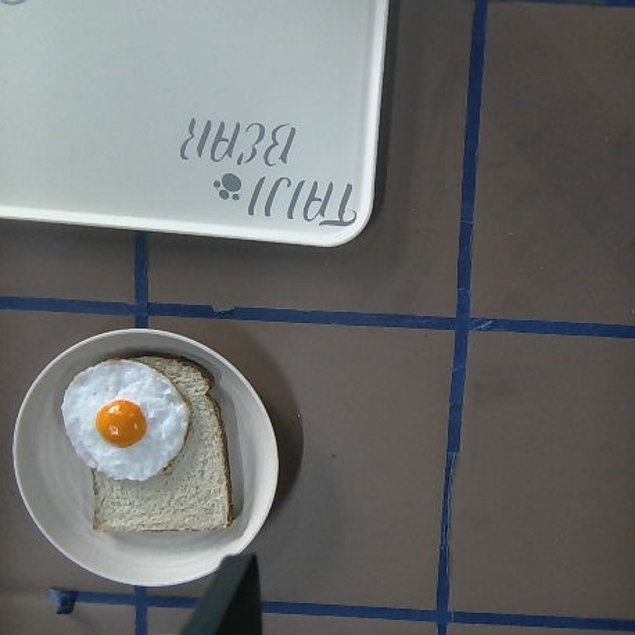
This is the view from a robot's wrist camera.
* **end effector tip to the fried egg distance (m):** 0.376
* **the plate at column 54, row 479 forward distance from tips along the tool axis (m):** 0.330
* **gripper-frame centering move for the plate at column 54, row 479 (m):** left 0.284, then down 0.086
